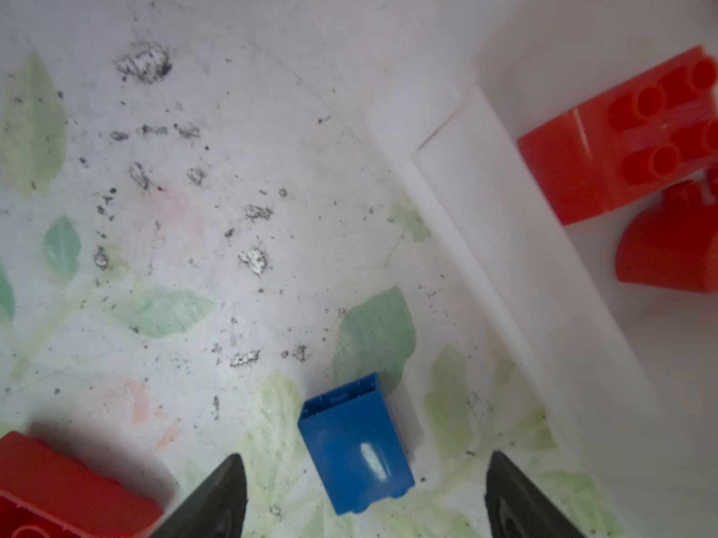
Prompt: Turn the picture a quarter turn clockwise: would the red brick @ (51, 498) be below or above the blue brick @ (357, 443)?
Response: above

Prompt: Answer false or true: the blue brick @ (357, 443) is to the left of the red brick @ (51, 498).
Response: false

